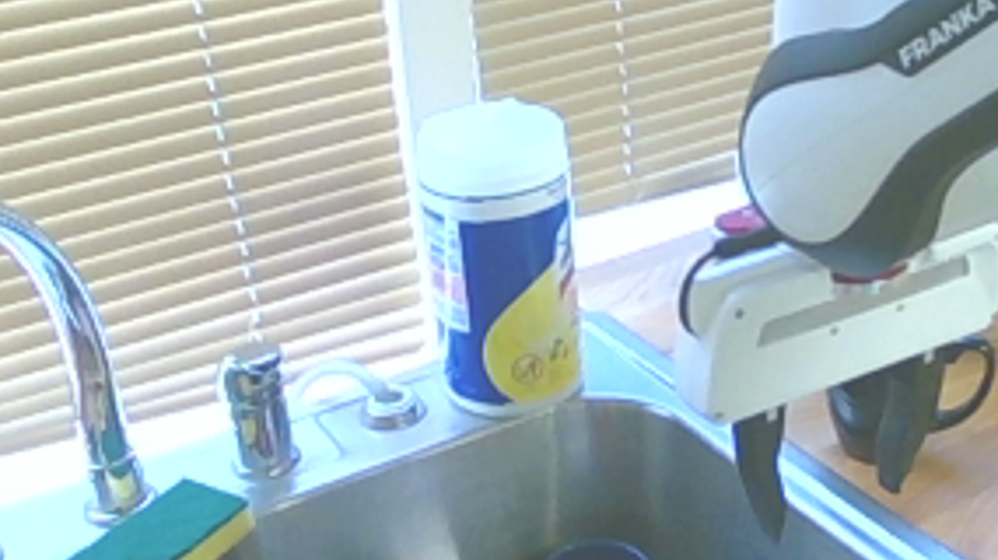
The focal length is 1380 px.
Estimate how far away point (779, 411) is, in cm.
72.9
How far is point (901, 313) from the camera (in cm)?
73.9
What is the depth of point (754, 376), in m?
0.70
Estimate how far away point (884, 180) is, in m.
0.52
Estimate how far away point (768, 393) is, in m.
0.71
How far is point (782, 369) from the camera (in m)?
0.71
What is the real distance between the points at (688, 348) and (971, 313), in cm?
17.7
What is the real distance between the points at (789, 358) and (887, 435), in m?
0.13
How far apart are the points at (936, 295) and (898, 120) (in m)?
0.26
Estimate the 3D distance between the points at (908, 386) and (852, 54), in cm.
30.6
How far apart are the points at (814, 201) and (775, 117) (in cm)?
3.7
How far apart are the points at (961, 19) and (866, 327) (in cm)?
27.9
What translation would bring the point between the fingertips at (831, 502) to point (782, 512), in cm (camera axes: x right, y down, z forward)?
-3.3, -0.2, -3.4
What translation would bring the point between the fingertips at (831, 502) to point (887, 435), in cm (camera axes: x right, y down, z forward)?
3.3, -3.7, 0.5
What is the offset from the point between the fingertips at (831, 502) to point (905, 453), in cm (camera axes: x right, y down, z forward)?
4.2, -2.8, -0.1
